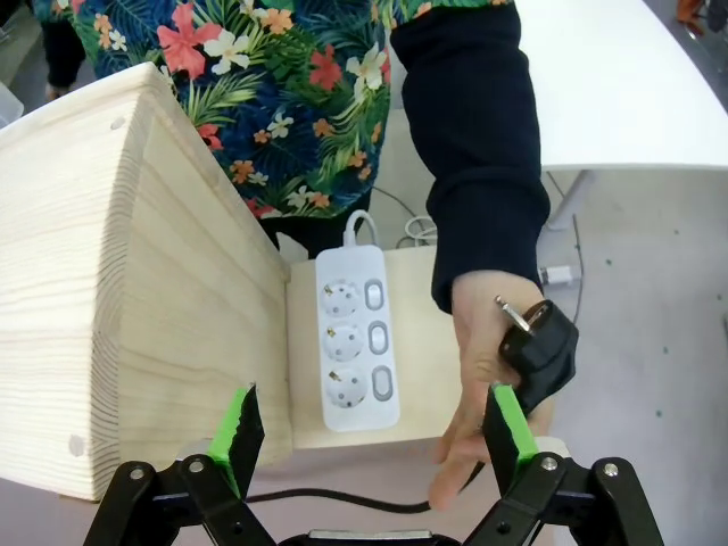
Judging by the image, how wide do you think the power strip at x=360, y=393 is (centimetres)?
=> 6.6 cm
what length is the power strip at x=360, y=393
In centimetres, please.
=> 17.6 cm
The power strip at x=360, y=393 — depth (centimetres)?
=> 35.4 cm
